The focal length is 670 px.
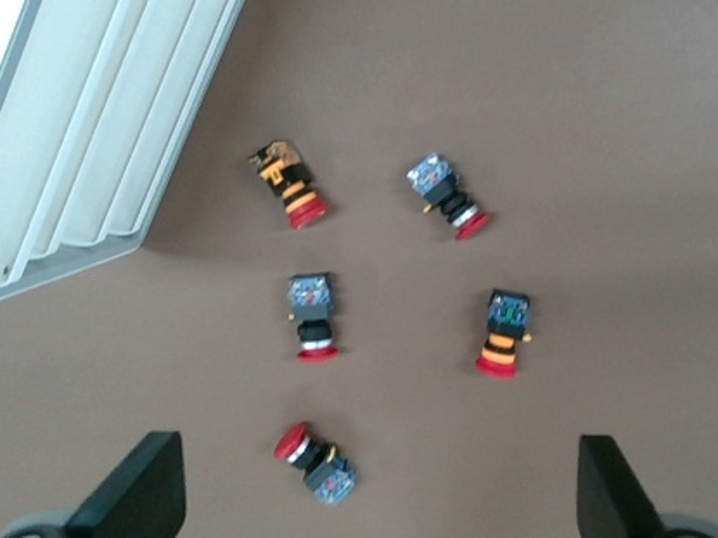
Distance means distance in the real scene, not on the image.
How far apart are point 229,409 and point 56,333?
180mm

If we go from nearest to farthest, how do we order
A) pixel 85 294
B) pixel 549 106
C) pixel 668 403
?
1. pixel 549 106
2. pixel 668 403
3. pixel 85 294

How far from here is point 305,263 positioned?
0.635 meters

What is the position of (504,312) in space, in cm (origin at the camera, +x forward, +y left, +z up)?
(59.8, -13.1, -3.9)

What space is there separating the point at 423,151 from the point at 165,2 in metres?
0.248

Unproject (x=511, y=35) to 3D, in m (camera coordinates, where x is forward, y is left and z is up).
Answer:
(0.576, -0.136, 0.209)

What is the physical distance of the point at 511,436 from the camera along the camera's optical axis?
64.6 cm

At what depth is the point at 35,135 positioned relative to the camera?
411 millimetres

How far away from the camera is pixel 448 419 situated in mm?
649

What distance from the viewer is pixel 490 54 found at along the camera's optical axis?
581mm

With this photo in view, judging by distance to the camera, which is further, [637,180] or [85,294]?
[85,294]

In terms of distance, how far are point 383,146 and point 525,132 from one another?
13.0cm

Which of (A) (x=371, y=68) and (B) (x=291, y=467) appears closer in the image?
(A) (x=371, y=68)

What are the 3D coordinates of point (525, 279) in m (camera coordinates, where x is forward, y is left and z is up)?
(0.616, -0.155, -0.009)

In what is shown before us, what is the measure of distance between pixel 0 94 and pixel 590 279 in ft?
1.587

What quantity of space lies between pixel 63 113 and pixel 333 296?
0.292 metres

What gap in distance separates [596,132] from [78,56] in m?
0.420

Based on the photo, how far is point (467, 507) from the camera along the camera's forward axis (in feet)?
2.179

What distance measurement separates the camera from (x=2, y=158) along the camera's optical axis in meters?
0.392

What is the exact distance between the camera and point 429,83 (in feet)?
1.941

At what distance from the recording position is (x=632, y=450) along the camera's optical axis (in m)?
0.636

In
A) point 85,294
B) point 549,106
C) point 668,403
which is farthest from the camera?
point 85,294

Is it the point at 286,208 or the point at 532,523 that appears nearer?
the point at 286,208
